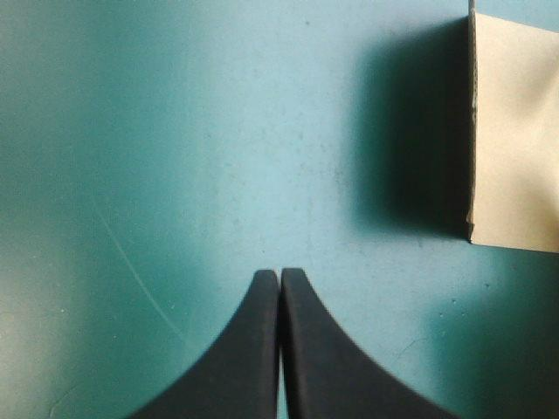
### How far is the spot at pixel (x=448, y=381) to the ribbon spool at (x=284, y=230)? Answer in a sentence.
I'd need a view that shows the ribbon spool, and this one doesn't.

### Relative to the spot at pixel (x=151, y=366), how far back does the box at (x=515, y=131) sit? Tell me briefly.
3.5in, approximately.

